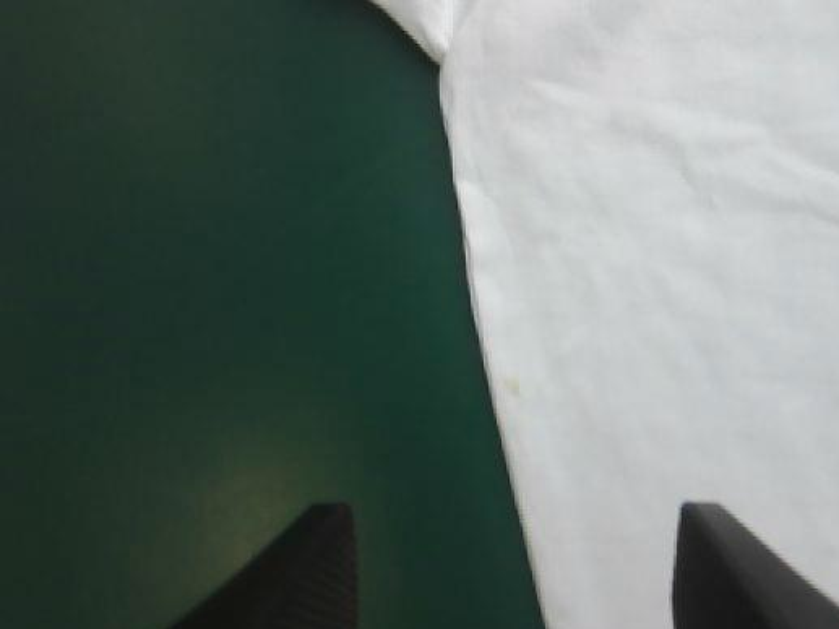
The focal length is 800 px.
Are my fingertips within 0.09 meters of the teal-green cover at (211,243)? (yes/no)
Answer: No.
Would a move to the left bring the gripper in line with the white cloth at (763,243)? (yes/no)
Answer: No.
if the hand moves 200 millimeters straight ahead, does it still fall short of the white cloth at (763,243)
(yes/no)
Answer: No.
